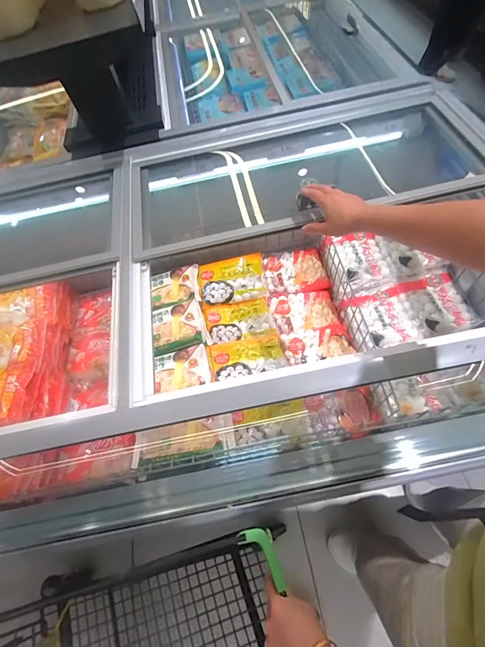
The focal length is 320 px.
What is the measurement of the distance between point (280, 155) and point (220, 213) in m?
0.26

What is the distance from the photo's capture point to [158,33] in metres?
1.22

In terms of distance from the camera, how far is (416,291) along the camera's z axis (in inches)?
37.74

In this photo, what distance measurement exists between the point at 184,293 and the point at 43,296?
17.69 inches

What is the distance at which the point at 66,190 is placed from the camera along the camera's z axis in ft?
2.75

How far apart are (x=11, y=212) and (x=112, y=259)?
43.0cm

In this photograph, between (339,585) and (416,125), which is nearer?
(416,125)

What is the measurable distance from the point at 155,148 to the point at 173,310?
0.45 meters

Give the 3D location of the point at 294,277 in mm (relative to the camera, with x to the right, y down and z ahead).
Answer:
(174, -157, 1071)

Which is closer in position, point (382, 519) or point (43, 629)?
point (43, 629)

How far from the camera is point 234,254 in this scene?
110.7cm

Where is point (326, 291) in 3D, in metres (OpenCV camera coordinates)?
(0.277, -0.106, 1.047)

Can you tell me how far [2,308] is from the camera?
989 millimetres

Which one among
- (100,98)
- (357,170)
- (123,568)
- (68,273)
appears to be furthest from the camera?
(123,568)

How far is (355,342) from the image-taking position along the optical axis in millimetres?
899

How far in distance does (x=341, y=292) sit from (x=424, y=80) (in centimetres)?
59.4

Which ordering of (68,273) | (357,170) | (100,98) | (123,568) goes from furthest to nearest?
(123,568) > (357,170) > (100,98) > (68,273)

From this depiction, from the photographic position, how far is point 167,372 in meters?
0.87

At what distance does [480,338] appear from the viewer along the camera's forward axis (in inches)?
18.55

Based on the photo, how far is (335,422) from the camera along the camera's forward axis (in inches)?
32.83

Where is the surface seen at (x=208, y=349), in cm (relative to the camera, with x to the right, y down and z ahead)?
(-10.2, 7.6, 94.4)

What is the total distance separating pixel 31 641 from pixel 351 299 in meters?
1.13
